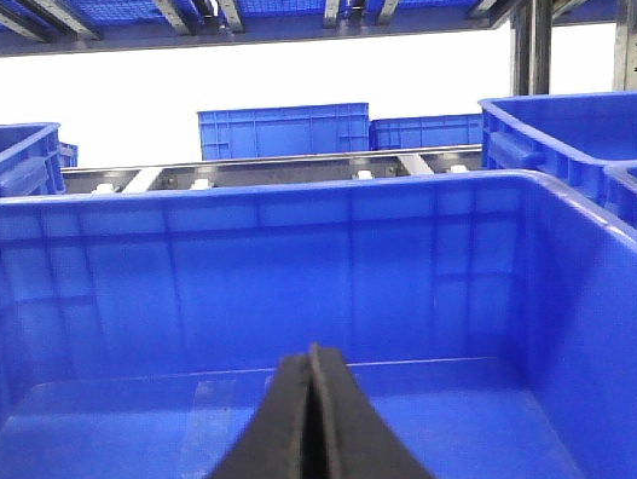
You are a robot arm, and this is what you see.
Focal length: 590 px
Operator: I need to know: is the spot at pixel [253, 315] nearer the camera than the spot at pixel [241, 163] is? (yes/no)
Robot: Yes
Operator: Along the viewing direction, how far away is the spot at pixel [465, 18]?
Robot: 1843 millimetres
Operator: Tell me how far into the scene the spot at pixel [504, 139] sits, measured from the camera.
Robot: 624 millimetres
